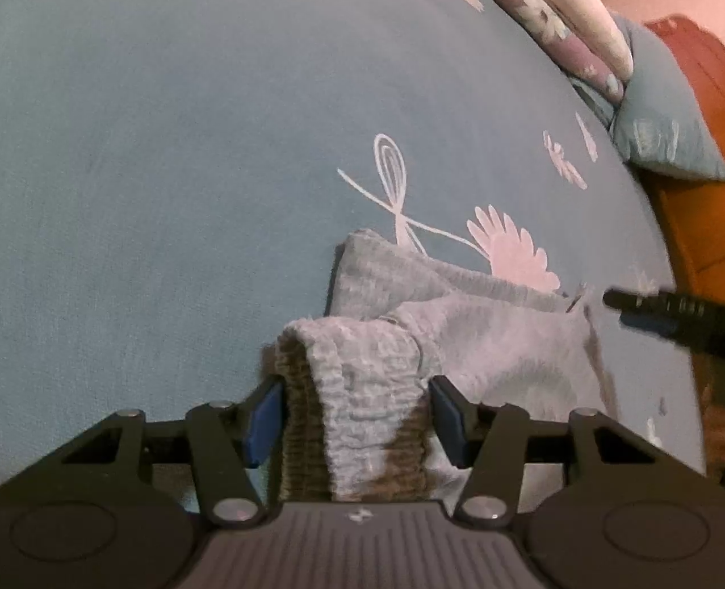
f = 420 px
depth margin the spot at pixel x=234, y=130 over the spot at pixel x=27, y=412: 8.9cm
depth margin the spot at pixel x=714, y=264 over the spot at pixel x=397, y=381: 69.7cm
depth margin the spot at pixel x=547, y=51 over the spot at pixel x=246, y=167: 66.6cm
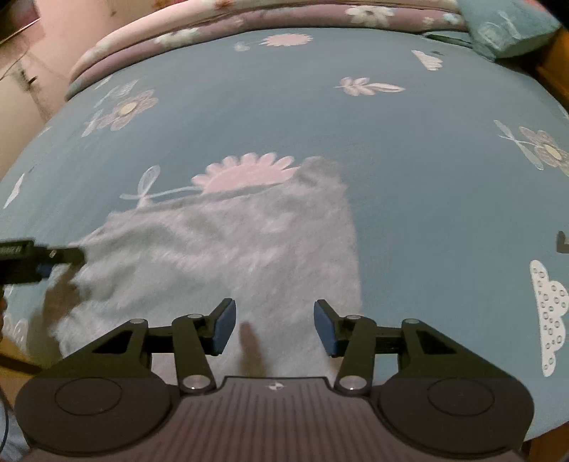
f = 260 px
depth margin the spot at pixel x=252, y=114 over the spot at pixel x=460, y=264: 17.8cm
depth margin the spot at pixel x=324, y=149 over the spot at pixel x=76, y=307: 9.4cm
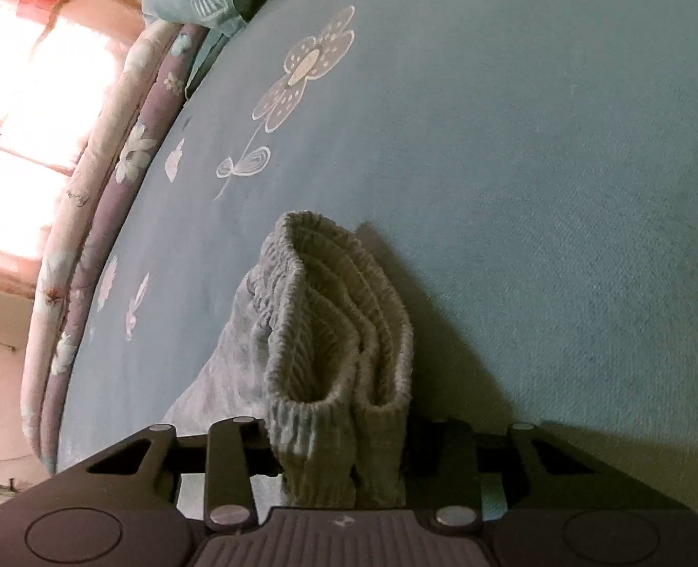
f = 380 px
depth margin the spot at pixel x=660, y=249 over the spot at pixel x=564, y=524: 4.7cm
